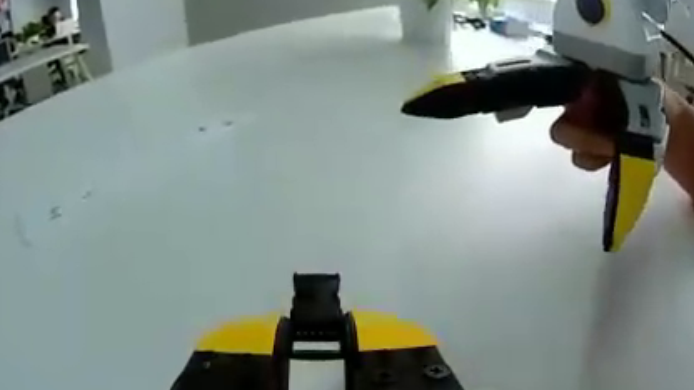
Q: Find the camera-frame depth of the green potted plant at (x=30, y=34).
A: 283.8 cm.
